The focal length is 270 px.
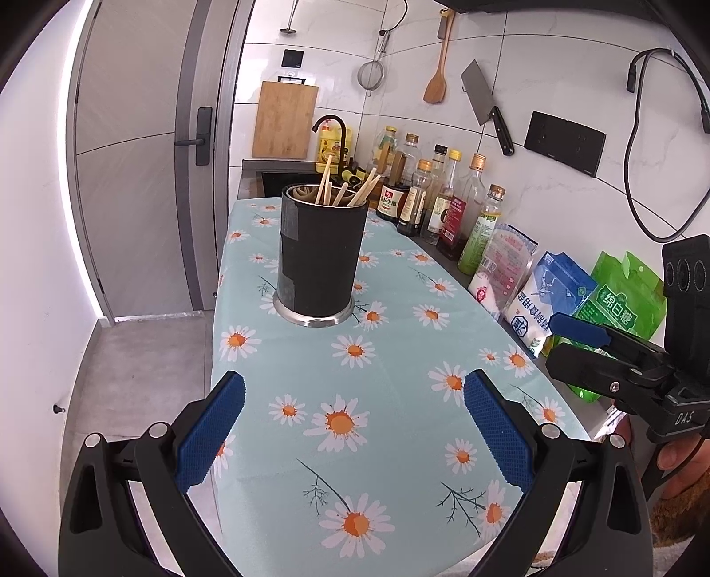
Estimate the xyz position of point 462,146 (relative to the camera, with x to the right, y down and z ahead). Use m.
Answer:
(0.274, -0.393, 0.600)

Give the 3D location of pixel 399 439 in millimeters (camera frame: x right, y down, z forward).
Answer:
(43, 144, 250)

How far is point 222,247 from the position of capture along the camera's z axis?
1.319 m

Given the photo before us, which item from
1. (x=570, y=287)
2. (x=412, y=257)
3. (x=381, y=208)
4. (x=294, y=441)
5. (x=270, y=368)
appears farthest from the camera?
(x=381, y=208)

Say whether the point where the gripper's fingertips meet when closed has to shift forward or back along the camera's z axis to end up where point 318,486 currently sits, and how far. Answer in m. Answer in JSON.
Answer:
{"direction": "forward", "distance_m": 0.067}

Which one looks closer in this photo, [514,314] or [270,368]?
[270,368]

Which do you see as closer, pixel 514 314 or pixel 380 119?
pixel 514 314

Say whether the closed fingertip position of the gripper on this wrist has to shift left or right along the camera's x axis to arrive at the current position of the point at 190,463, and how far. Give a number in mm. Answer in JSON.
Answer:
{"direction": "left", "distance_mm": 49}

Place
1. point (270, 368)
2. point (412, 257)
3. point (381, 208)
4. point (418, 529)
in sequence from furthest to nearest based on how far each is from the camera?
1. point (381, 208)
2. point (412, 257)
3. point (270, 368)
4. point (418, 529)

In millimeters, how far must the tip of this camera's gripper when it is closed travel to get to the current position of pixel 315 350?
209

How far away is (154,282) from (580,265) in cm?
180.3

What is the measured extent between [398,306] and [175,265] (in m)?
1.365

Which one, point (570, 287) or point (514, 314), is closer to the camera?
point (570, 287)

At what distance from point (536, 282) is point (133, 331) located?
191.3 centimetres

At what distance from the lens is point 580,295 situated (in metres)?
0.325

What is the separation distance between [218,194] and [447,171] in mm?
1058

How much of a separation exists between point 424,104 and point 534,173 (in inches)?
18.79

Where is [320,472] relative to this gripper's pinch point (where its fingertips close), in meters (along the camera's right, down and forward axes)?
(-0.032, 0.123, 0.078)

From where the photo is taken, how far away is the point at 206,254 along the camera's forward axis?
130.5 centimetres

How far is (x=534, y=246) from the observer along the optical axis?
372mm

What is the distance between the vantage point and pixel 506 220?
0.521m

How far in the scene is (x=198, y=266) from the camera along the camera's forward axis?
52.34 inches

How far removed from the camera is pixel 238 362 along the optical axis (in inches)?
11.48

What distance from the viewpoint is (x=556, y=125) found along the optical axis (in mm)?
339

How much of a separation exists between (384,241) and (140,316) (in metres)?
1.609

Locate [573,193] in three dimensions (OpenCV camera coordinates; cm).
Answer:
(39.4, -18.9, 35.6)

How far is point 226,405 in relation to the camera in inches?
3.59
